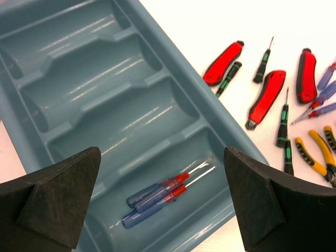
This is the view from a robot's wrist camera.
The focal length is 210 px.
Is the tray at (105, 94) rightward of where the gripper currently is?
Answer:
No
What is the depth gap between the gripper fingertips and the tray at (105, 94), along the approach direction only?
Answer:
Roughly 17.4 centimeters.
